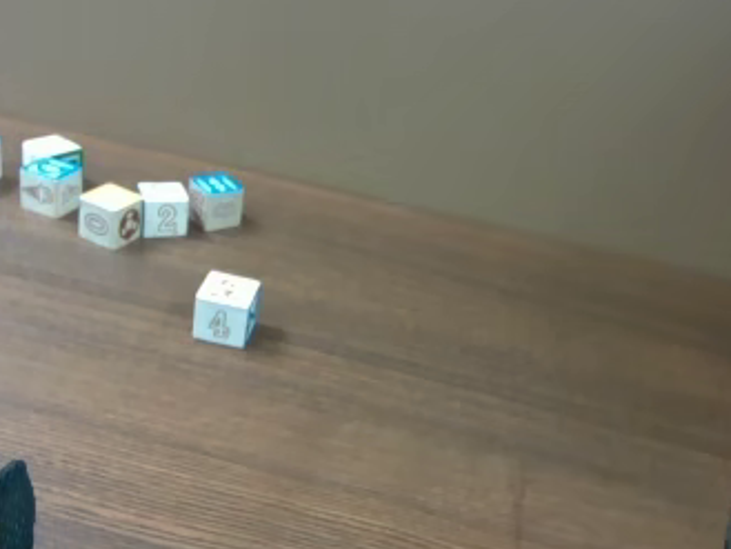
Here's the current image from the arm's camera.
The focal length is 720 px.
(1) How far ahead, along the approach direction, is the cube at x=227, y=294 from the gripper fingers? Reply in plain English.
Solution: Looking down the gripper's axis, the fingertips are behind the cube at x=227, y=294 by 0.281 meters.
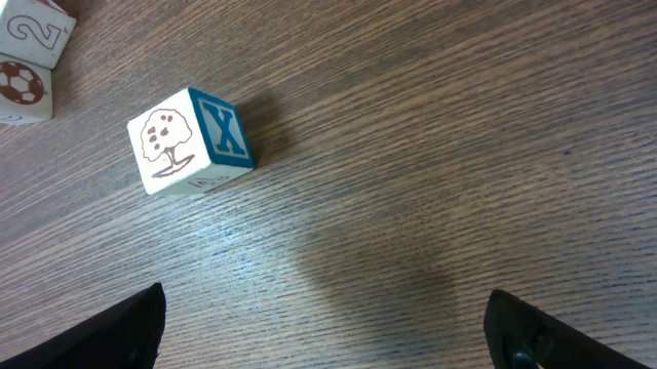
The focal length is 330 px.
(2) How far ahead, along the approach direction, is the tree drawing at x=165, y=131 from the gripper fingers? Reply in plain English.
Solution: Looking down the gripper's axis, the fingertips are behind the tree drawing at x=165, y=131 by 0.043 meters.
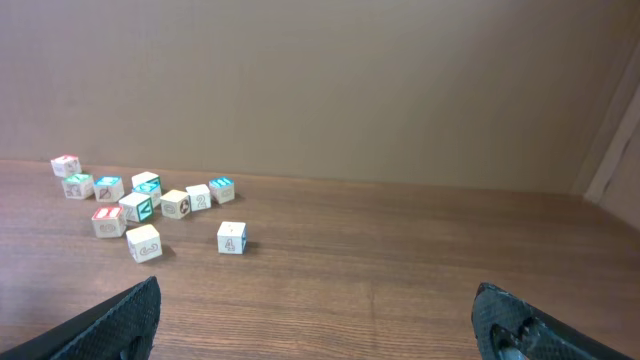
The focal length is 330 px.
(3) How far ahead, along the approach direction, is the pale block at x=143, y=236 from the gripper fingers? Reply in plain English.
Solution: Looking down the gripper's axis, the fingertips are behind the pale block at x=143, y=236 by 0.247 meters.
